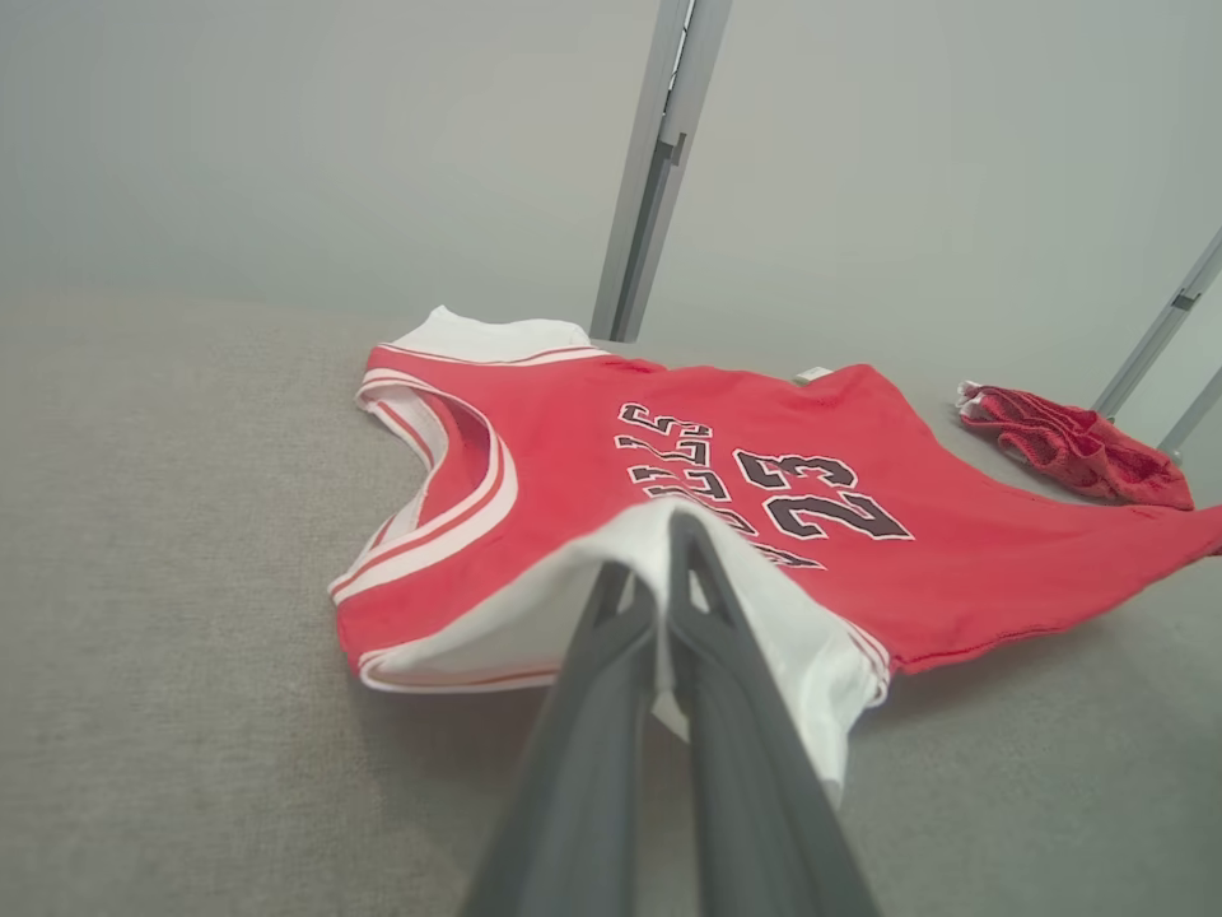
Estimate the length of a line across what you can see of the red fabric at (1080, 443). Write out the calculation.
Actual size: about 5.9 cm
Opposite edges: (1060, 480), (1097, 414)
Size in pixels = sqrt((1097 - 1060)^2 + (480 - 414)^2) = 76 px
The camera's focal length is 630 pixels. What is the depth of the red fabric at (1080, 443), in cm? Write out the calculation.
Depth = focal length * actual size / size in pixels = 630 * 5.9 / 76 = 48.9 cm
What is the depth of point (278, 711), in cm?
19.3
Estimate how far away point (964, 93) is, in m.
0.76
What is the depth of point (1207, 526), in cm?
30.6
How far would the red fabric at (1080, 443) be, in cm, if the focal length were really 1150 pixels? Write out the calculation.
Depth = focal length * actual size / size in pixels = 1150 * 5.9 / 76 = 89.3 cm
